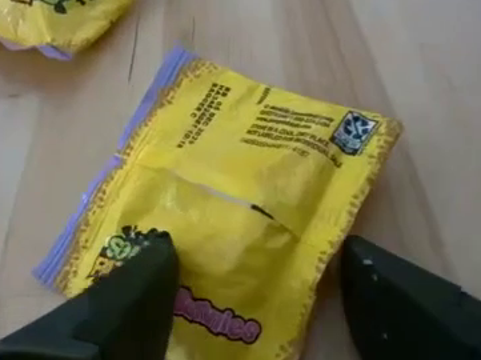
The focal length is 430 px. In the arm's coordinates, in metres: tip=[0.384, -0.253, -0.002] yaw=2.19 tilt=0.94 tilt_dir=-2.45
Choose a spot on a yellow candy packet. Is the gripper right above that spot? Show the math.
Yellow candy packet: at (240, 171)
Spot straight below the gripper: (259, 255)
Error right in the picture ≈ -0.003 m
Error up in the picture ≈ 0.016 m
Picture right, in the arm's axes = (cos(yaw), sin(yaw)) = (cos(2.19), sin(2.19)) = (-0.580, 0.814)
Picture up, in the arm's axes = (-sin(yaw), cos(yaw)) = (-0.814, -0.580)
Move = error right × picture right + error up × picture up = -0.003 × (-0.580, 0.814) + 0.016 × (-0.814, -0.580) = (-0.011, -0.012) m
Goal = tip + move = (0.384, -0.253) + (-0.011, -0.012) = (0.373, -0.265) m
Distance to move = √((-0.011)² + (-0.012)²) = 0.016 m
Lined up (within 0.02 m)? 0.016 < 0.02, so yes
